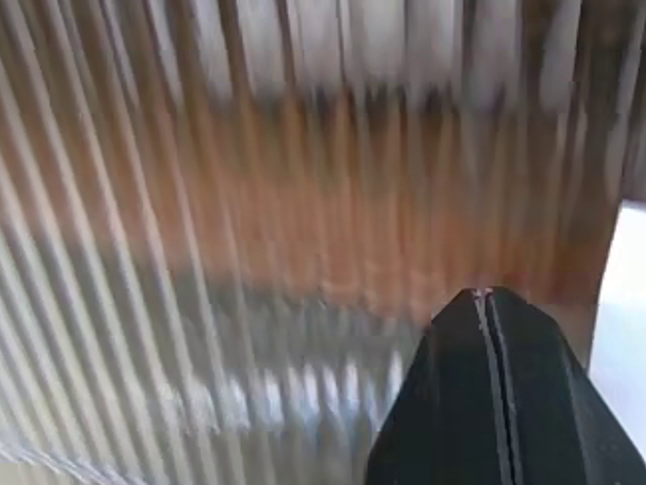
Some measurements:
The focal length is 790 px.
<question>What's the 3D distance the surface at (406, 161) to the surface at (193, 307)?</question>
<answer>I get 53 mm.</answer>
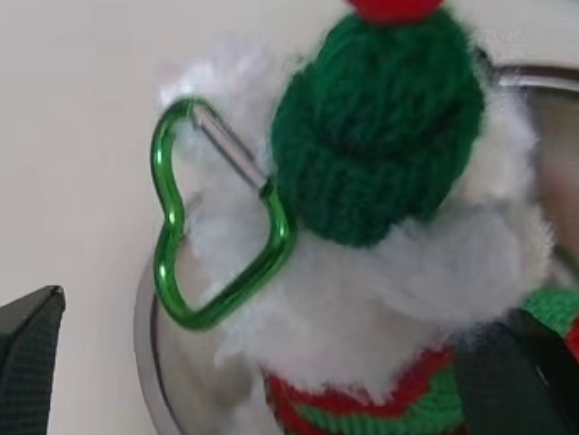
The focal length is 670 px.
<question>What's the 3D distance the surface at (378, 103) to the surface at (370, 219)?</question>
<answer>I get 16 mm.</answer>
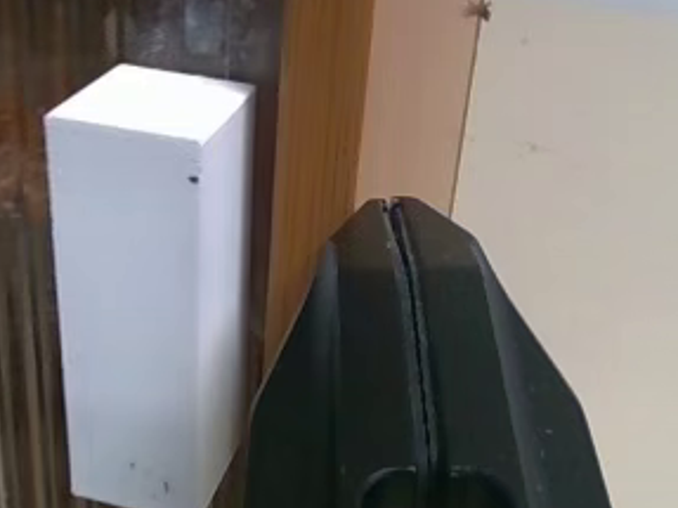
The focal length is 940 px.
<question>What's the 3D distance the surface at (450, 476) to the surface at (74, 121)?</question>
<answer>I get 48 mm.</answer>
